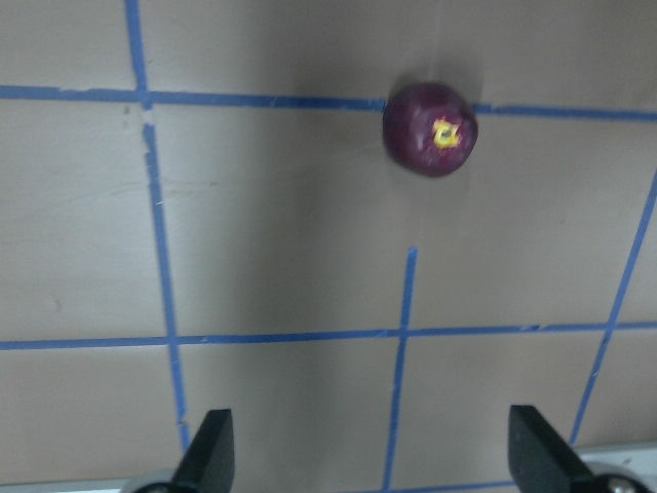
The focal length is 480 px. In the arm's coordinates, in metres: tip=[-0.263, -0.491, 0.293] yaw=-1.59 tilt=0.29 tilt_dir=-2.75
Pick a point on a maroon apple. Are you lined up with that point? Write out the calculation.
Maroon apple: pixel (429, 123)
Spot straight below the gripper: (307, 193)
Error right in the image ≈ 0.088 m
Error up in the image ≈ 0.068 m
Image right, in the arm's axes = (cos(yaw), sin(yaw)) = (cos(-1.59), sin(-1.59)) = (-0.019, -1.000)
Image up, in the arm's axes = (-sin(yaw), cos(yaw)) = (1.000, -0.019)
Move = error right × image right + error up × image up = 0.088 × (-0.019, -1.000) + 0.068 × (1.000, -0.019) = (0.066, -0.089) m
Target = tip + move = (-0.263, -0.491) + (0.066, -0.089) = (-0.197, -0.580) m
Distance to move = √(0.066² + (-0.089)²) = 0.111 m
Lined up (within 0.02 m)? 0.111 ≥ 0.02, so no
